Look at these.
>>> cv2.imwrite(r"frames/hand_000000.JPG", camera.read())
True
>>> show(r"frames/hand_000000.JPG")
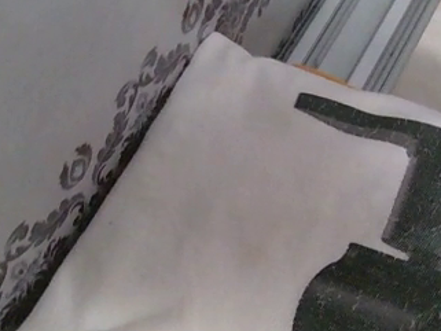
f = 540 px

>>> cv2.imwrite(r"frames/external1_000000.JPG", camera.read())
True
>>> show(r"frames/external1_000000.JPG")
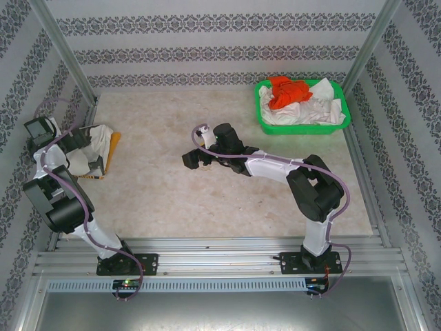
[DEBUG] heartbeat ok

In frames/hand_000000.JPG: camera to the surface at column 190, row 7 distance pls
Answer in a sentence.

It's roughly 161 millimetres from the lens.

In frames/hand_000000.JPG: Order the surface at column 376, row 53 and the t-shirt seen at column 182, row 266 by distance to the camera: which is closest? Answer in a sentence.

The t-shirt seen at column 182, row 266 is closer.

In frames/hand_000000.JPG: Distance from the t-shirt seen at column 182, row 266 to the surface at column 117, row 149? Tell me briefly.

roughly 40 millimetres

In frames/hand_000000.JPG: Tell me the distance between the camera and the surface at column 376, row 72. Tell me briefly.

Looks like 284 millimetres.

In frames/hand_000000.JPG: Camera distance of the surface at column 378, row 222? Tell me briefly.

About 161 millimetres from the camera.

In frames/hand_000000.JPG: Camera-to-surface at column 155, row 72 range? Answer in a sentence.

I'd say 161 millimetres.

